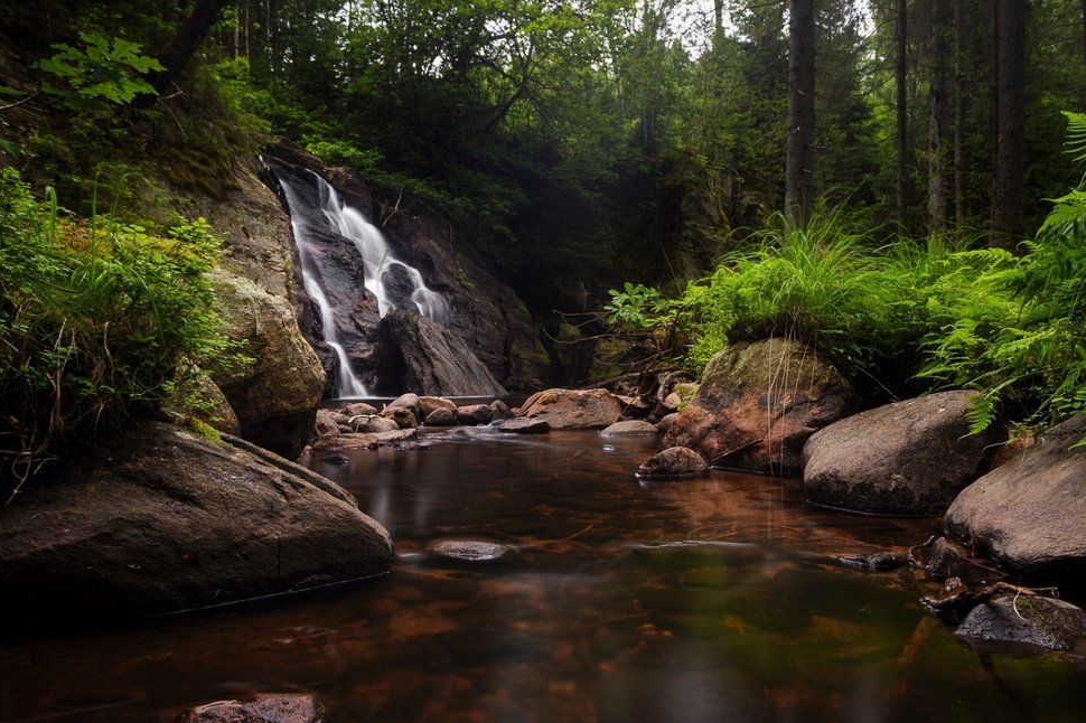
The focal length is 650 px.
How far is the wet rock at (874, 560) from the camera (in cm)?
318.0
